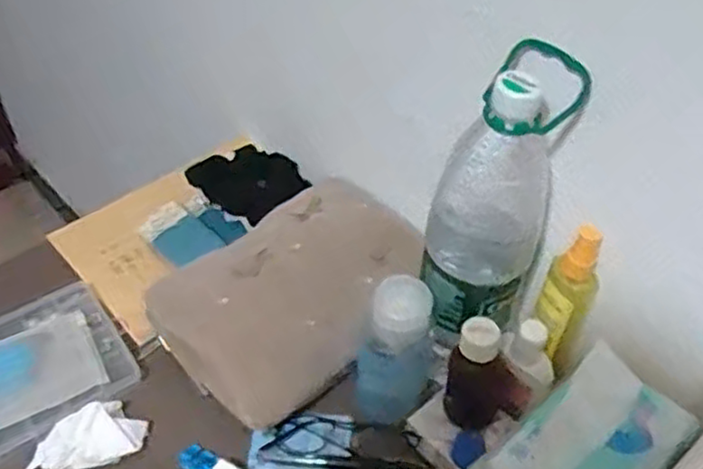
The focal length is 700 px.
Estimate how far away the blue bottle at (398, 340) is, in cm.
58.3
